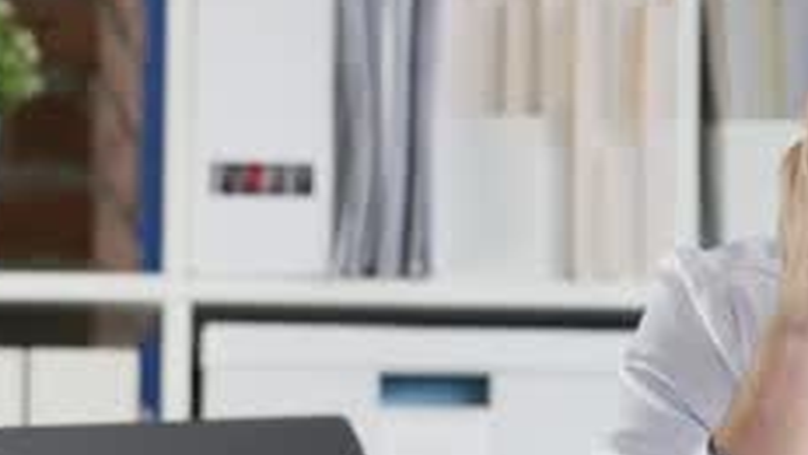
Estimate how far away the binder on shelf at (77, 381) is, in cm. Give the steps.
Edge pixels: (27, 386), (139, 386)
Real size ≈ 9.0 cm
Apparent size = 139 - 27 = 112 px
Focal length ≈ 3390 px
Distance from the camera = focal length * real size / apparent size = 3390 * 9.0 / 112 = 272.4 cm
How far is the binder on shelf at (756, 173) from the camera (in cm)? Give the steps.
Edge pixels: (754, 118), (754, 238)
Real size ≈ 9.9 cm
Apparent size = 238 - 118 = 120 px
Distance from the camera = focal length * real size / apparent size = 3390 * 9.9 / 120 = 279.7 cm
